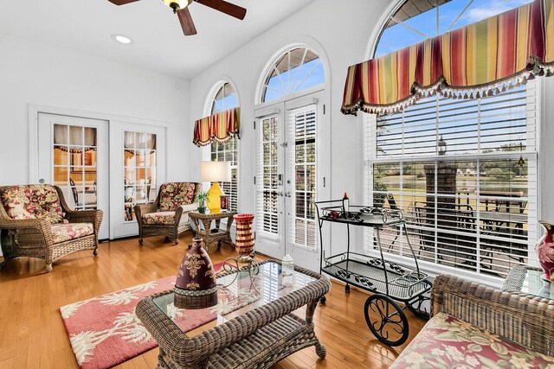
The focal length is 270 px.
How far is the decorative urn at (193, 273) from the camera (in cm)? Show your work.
Edge pixels: (195, 237), (195, 309)
Actual span ≈ 38.0 cm
Apparent span = 309 - 237 = 72 px
Distance from the camera = focal length * actual span / apparent span = 270 * 38.0 / 72 = 142.5 cm
